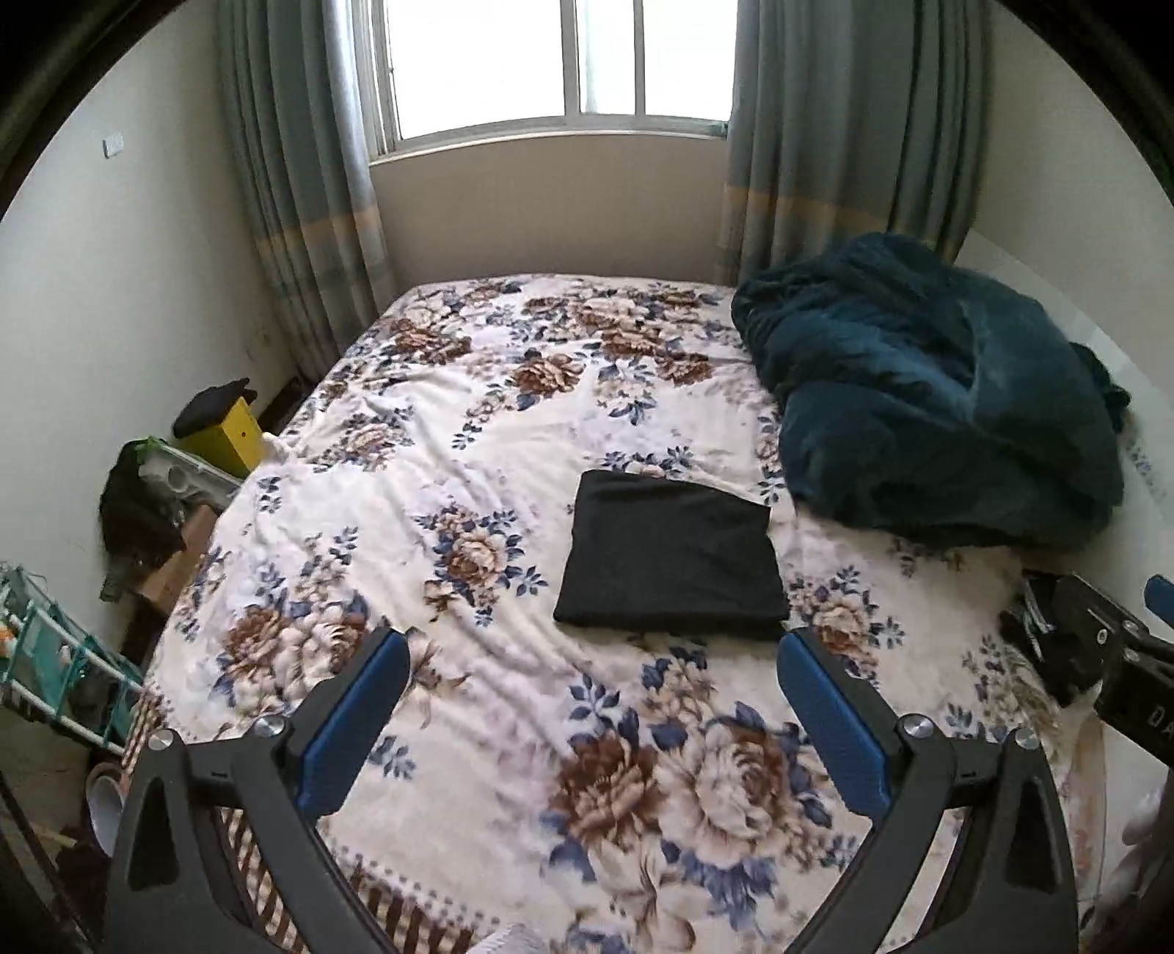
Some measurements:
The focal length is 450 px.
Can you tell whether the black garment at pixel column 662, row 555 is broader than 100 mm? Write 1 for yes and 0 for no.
1
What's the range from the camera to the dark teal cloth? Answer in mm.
524 mm
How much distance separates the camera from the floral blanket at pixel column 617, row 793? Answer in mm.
434 mm
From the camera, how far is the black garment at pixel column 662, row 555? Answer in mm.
619 mm
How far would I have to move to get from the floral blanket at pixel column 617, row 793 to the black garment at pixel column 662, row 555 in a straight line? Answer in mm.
325 mm
